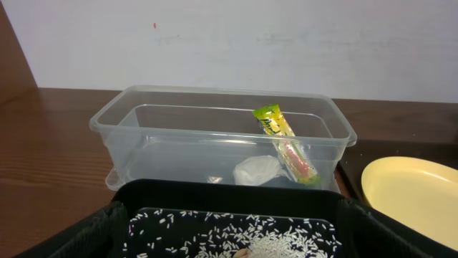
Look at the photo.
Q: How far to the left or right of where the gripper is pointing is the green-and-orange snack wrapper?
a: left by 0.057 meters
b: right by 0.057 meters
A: b
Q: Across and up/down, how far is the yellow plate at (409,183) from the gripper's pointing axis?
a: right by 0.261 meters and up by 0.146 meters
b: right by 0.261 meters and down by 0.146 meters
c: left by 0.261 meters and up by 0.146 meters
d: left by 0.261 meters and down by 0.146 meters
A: b
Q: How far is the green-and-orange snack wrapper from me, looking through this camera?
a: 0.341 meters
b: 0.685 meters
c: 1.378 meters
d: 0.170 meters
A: a
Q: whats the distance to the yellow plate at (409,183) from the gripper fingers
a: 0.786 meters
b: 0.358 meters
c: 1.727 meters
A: b
